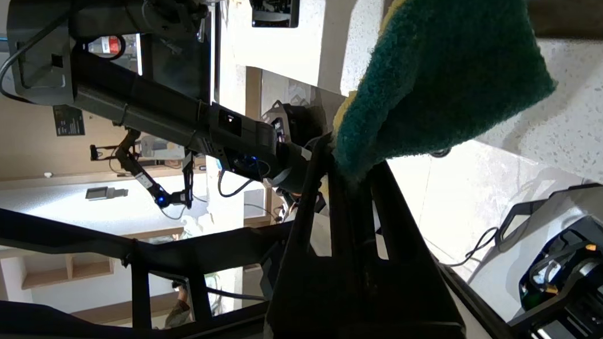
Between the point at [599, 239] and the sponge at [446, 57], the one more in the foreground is the sponge at [446, 57].
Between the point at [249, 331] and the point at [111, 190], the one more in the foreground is the point at [249, 331].
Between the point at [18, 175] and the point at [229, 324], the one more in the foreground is the point at [229, 324].
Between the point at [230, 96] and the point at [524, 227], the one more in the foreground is the point at [524, 227].
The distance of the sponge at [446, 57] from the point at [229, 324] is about 22 cm.
